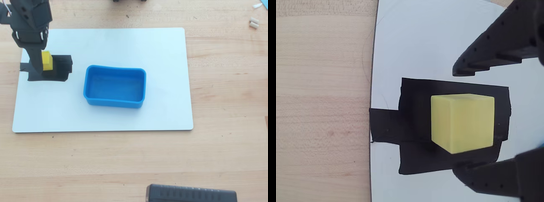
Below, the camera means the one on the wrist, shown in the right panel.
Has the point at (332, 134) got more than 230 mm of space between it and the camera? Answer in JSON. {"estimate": false}
